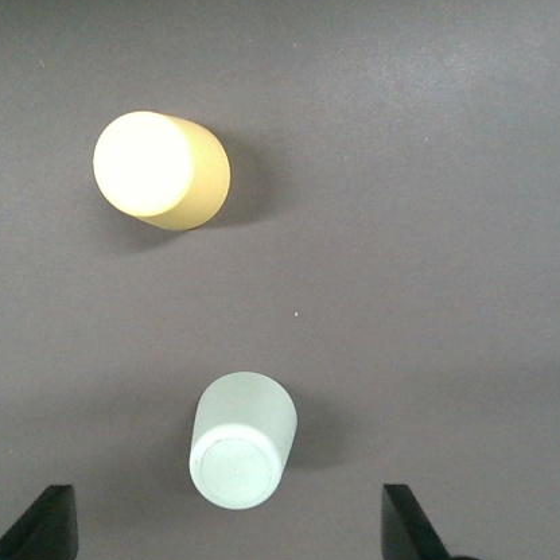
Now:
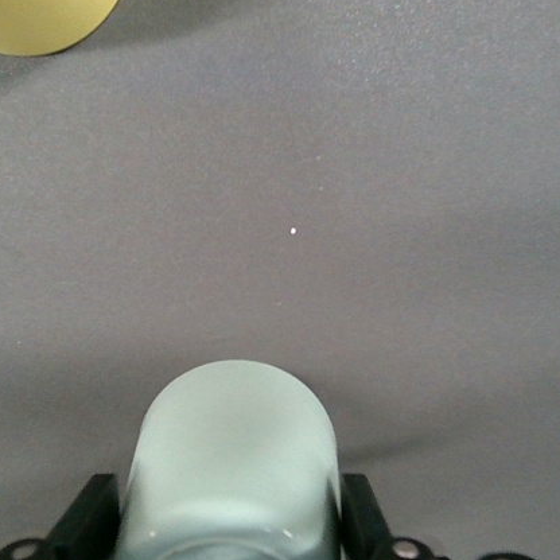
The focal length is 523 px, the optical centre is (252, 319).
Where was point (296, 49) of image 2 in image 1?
[301, 228]
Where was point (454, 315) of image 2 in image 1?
[382, 358]
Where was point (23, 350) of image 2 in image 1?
[159, 370]
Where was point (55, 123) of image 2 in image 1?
[183, 260]
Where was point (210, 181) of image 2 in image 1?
[257, 289]
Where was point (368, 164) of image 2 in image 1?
[336, 283]
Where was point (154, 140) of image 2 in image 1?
[230, 269]
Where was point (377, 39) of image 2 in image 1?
[340, 224]
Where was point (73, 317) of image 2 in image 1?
[186, 354]
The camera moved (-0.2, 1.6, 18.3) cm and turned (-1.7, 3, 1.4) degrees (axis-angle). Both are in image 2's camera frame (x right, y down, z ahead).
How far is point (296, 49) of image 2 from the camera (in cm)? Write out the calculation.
In image 1: (301, 228)
Lens distortion: small
Corrected for the turn = (301, 228) rotated by (1.7, -3, -1.4) degrees = (271, 211)
Shift in y = 211 - 49 = 162 px
Pixels from centre = 211 - 319 = -108 px
Depth = (focal length · move down - pixels from centre · move ahead) / shift = (523 · 1.6 - (-108) · 18.3) / 162 = (836.8 - (-1976.4)) / 162 = 2813.2 / 162 = 17.4 cm
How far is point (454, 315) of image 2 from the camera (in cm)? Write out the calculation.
In image 1: (382, 358)
Lens distortion: small
Corrected for the turn = (382, 358) rotated by (1.7, -3, -1.4) degrees = (354, 339)
Shift in x = 354 - 454 = -100 px
Pixels from centre = 354 - 252 = 102 px
Depth = (focal length · move right - pixels from centre · move ahead) / shift = (523 · (-0.2) - 102 · 18.3) / (-100) = (-104.6 - 1866.6) / (-100) = -1971.2 / (-100) = 19.7 cm
